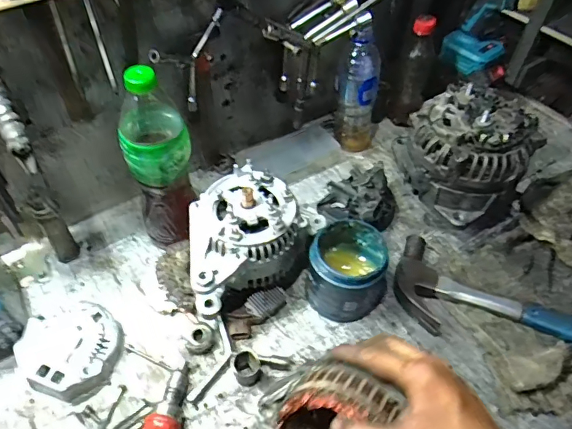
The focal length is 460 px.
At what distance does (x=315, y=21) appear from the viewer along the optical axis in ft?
2.109

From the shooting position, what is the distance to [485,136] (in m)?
0.579

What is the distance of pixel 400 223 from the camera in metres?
0.712

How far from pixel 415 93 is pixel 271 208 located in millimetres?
428

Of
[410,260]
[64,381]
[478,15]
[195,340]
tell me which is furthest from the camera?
[478,15]

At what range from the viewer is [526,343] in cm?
57.8

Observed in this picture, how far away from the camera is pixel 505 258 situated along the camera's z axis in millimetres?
632

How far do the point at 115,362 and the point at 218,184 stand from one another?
0.804 feet

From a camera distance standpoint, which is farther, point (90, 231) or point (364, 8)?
point (90, 231)

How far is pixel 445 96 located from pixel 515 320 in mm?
305

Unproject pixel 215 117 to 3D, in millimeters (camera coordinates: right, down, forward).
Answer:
(-109, -151, 712)

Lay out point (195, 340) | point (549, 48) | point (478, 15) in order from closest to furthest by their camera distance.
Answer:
point (195, 340), point (478, 15), point (549, 48)

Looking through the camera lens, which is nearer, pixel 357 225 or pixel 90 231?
pixel 357 225

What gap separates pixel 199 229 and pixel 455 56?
0.560 meters

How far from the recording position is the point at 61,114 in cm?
54.6

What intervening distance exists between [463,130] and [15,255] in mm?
637

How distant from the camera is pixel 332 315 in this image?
59.4cm

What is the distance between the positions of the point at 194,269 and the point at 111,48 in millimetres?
276

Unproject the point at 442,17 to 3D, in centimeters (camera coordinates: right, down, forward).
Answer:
(26.8, -34.0, 81.5)

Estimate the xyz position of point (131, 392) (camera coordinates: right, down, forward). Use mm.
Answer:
(-179, 206, 530)

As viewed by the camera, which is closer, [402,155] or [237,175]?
[237,175]

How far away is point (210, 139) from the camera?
0.737 m

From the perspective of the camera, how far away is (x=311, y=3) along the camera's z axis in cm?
64.2
